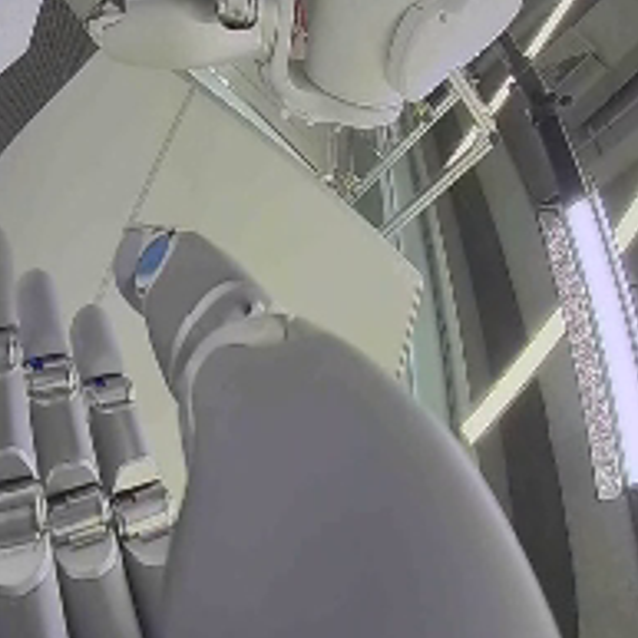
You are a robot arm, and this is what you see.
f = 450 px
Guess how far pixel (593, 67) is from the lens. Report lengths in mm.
roughly 3634 mm
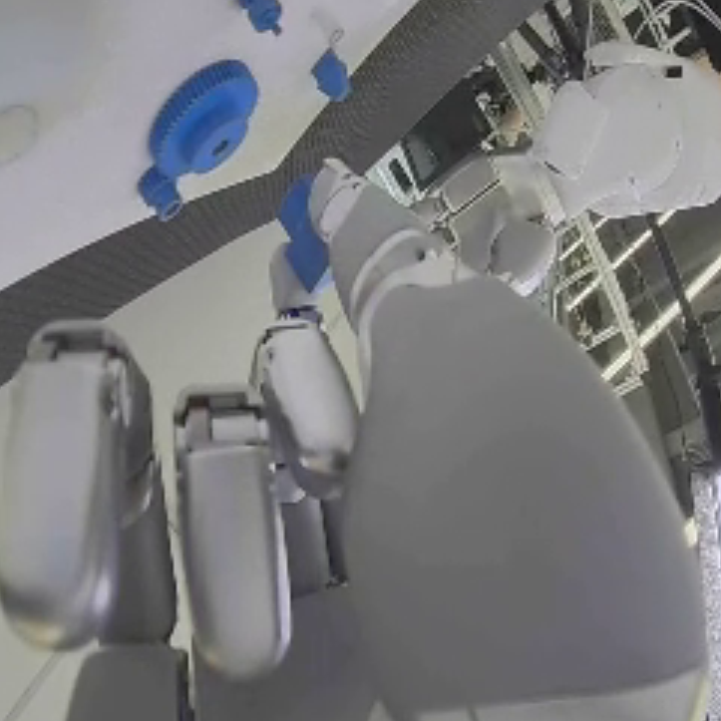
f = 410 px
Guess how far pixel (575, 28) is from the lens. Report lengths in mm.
roughly 572 mm
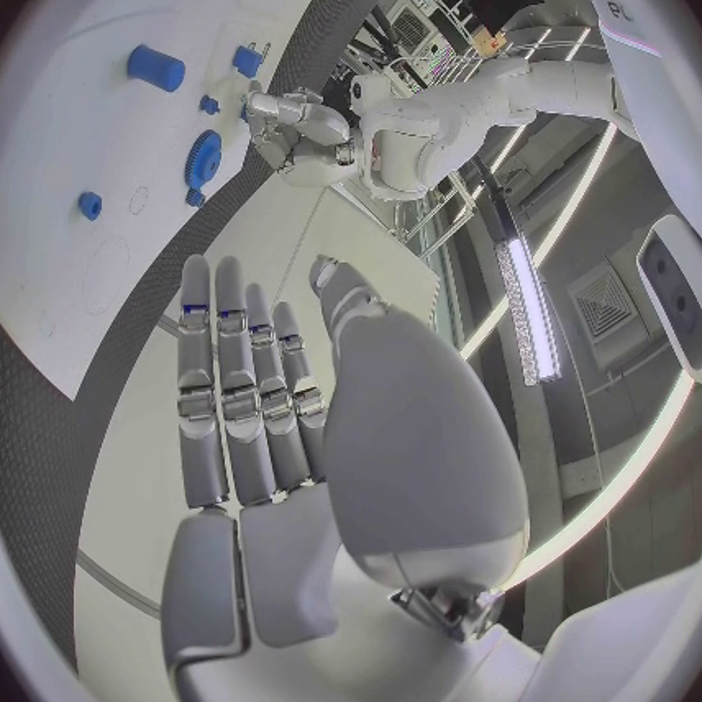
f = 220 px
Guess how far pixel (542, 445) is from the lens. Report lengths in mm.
roughly 1608 mm
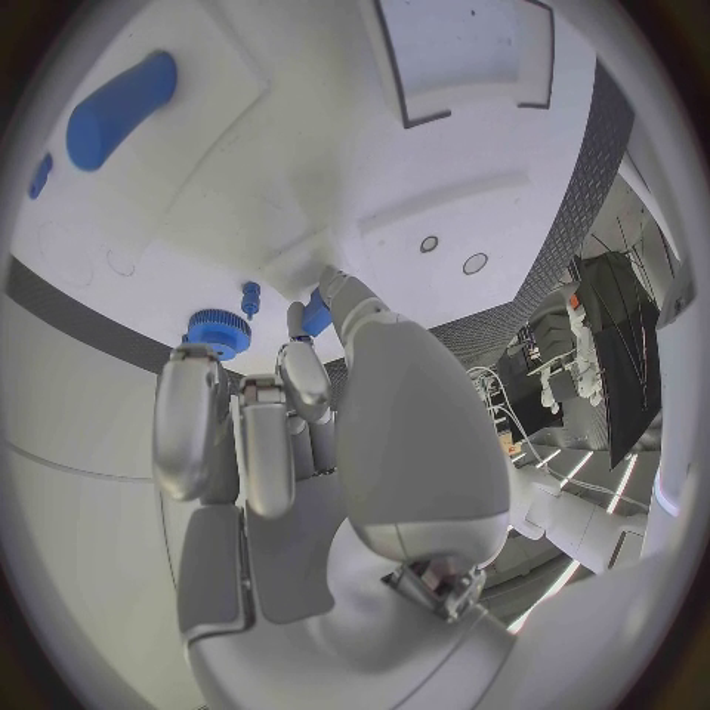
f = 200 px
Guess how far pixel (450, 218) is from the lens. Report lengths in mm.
roughly 101 mm
